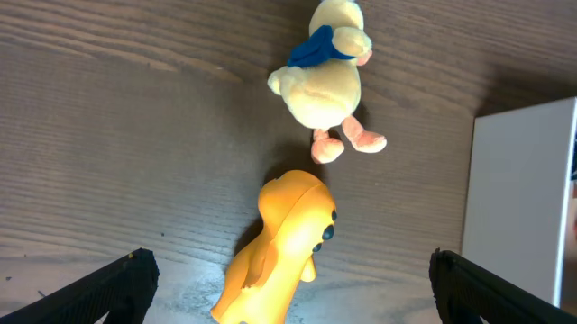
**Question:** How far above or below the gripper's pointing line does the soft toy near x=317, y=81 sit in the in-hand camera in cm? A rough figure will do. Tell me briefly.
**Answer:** You need 3 centimeters up.

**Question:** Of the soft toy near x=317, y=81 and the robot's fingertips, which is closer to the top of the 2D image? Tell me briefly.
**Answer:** The soft toy near x=317, y=81 is nearer the top of the 2D image than the robot's fingertips.

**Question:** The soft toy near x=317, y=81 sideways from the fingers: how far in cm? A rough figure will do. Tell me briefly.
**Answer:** Looks like 2 centimeters to the right.

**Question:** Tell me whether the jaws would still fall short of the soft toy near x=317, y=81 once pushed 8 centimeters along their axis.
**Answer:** yes

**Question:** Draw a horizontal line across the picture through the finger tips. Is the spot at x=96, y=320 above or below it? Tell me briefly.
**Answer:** The spot at x=96, y=320 appears below the finger tips in the picture.

